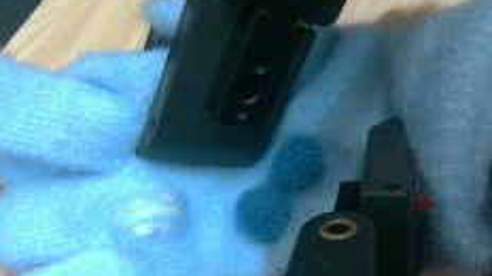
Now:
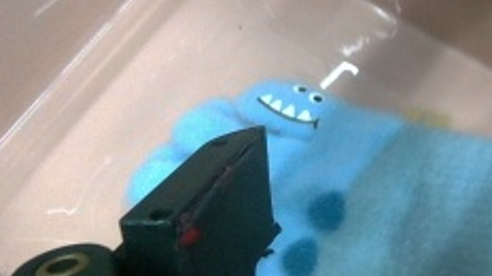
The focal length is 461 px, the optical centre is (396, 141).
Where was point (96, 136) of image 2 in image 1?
out of view
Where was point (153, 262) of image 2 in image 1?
on the gripper
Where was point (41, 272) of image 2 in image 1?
on the gripper
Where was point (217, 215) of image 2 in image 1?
on the gripper
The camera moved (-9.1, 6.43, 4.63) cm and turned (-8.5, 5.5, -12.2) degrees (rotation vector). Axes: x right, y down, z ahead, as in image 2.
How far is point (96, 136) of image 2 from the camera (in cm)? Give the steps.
Same point in image 1: out of view, so can't triangulate
Depth by eye ≈ 18.8 cm
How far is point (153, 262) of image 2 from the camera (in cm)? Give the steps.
Same point in image 1: it moves with the camera, so can't triangulate
Depth by eye ≈ 6.5 cm
